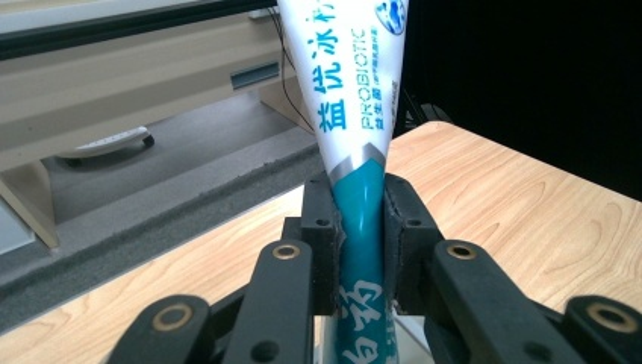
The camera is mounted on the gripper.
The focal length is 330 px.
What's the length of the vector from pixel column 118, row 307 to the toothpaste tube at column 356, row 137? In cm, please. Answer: 29.0
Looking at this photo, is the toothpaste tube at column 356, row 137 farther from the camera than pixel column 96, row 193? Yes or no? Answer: No
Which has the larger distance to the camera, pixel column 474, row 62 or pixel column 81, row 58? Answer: pixel column 474, row 62
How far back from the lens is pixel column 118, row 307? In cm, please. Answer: 28.0
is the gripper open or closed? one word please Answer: closed
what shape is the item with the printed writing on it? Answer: it's a long tube that's wider at the top and narrows lower down.
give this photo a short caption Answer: robot gripper holding a white and teal tube
